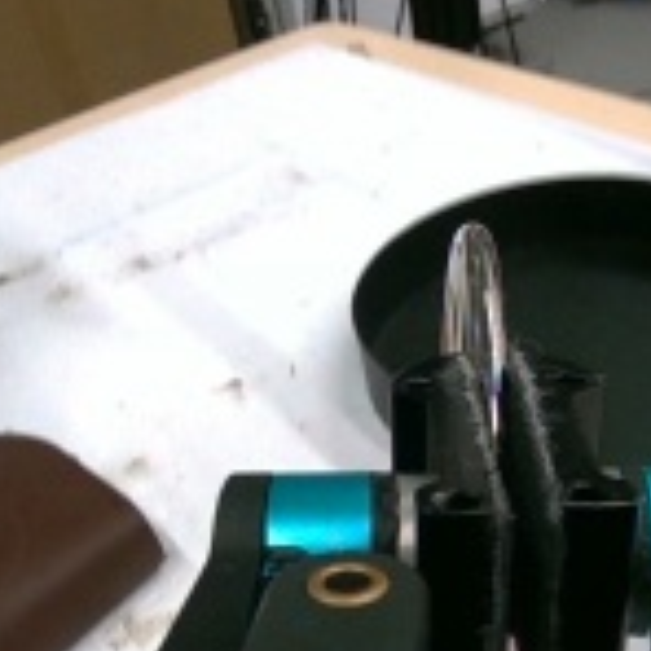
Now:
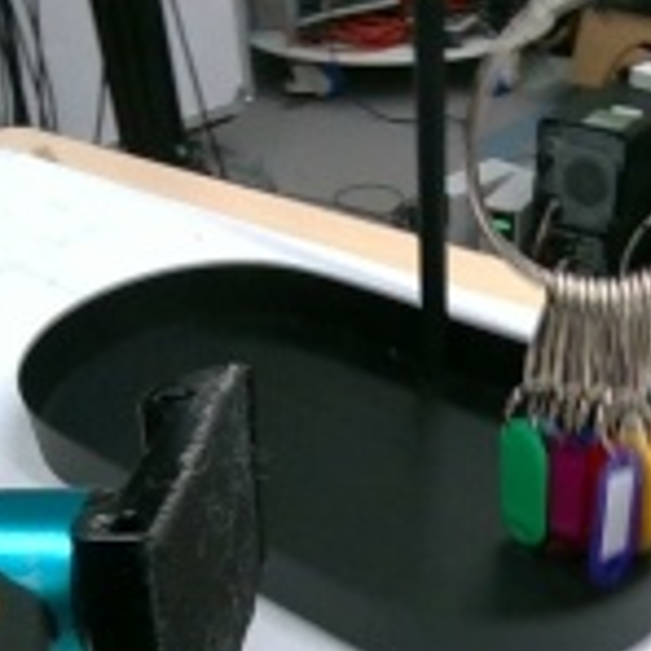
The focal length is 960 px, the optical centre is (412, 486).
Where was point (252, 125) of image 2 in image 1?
[543, 25]
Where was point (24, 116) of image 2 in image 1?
[324, 16]
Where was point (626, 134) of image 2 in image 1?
out of view
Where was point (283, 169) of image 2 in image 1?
[573, 72]
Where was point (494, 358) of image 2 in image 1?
out of view
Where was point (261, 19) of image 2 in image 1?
out of view
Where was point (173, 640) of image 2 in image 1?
on the gripper
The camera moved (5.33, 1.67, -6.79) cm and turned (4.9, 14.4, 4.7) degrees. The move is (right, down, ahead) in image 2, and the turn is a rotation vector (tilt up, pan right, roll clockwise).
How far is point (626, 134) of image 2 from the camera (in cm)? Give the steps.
Same point in image 1: out of view, so can't triangulate
Estimated depth ≈ 156.2 cm
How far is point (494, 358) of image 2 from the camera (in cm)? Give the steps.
Same point in image 1: out of view, so can't triangulate
Estimated depth ≈ 40.8 cm
